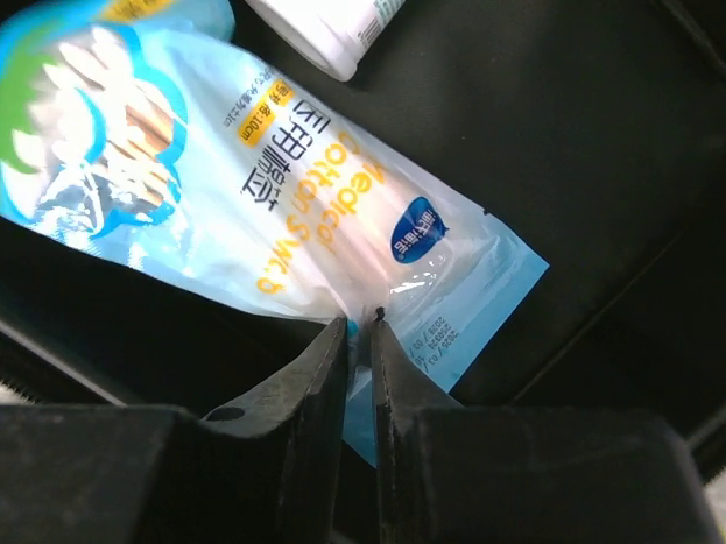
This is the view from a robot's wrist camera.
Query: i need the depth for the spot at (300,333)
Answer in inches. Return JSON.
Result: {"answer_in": 7.5}
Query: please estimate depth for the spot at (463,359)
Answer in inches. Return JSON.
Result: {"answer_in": 6.4}
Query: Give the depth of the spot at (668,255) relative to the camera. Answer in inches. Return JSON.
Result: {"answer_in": 7.2}
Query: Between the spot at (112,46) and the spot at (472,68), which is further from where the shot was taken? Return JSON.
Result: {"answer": "spot at (472,68)"}
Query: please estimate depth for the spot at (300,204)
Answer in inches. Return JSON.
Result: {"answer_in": 5.8}
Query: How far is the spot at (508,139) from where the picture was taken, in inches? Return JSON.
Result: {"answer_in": 7.2}
